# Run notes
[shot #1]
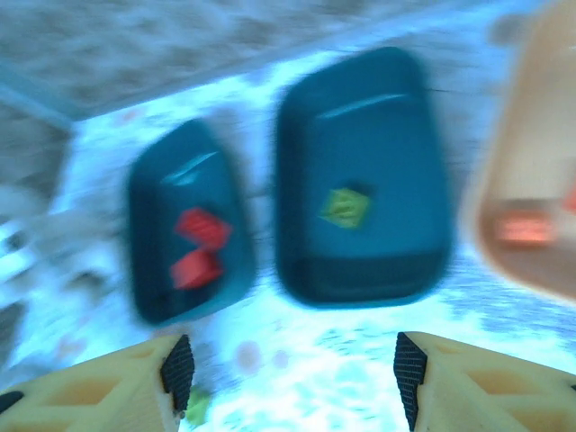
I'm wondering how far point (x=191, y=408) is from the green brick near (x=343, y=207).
About 27.6 centimeters
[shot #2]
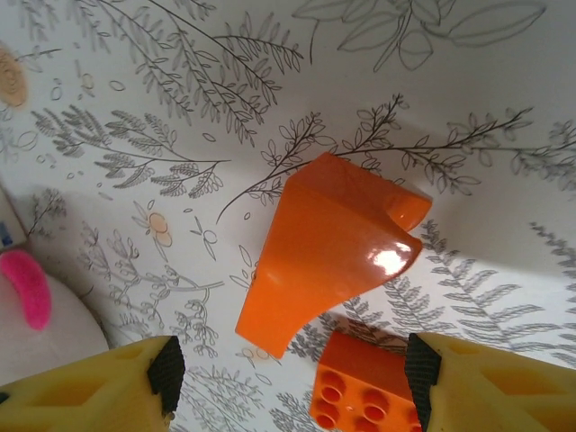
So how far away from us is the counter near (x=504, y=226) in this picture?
About 10.4 centimeters
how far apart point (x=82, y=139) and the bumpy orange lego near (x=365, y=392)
About 16.4 centimeters
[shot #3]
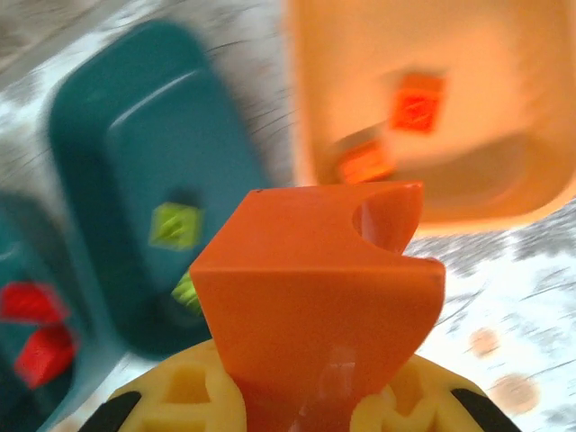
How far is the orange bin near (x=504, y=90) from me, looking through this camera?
About 25.0 centimeters
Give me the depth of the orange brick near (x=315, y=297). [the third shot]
About 5.8 centimeters
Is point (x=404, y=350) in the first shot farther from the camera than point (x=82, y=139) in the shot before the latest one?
Nope
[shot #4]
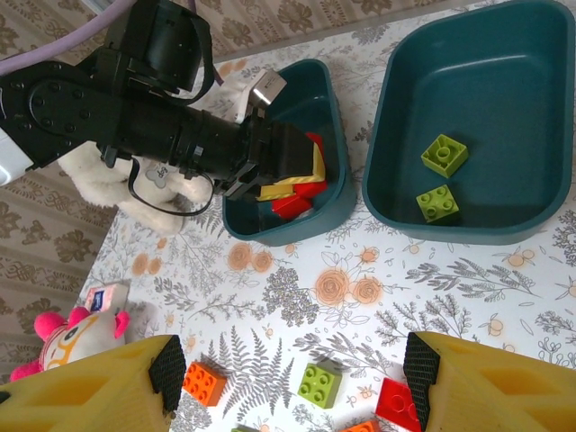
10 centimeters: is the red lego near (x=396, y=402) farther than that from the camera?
Yep
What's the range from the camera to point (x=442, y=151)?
About 36.5 centimeters
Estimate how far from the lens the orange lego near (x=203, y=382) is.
About 40.7 centimeters
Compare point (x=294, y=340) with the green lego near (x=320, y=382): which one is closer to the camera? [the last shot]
The green lego near (x=320, y=382)
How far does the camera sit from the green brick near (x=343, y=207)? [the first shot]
About 35.7 centimeters
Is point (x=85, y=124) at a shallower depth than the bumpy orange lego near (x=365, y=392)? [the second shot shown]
Nope
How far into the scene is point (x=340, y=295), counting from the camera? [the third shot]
About 5.8 centimeters
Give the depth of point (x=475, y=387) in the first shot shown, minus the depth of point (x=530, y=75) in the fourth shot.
-30.1 centimeters
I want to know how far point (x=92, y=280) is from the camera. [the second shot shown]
About 20.7 centimeters
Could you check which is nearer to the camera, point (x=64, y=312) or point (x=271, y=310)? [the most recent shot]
Point (x=271, y=310)
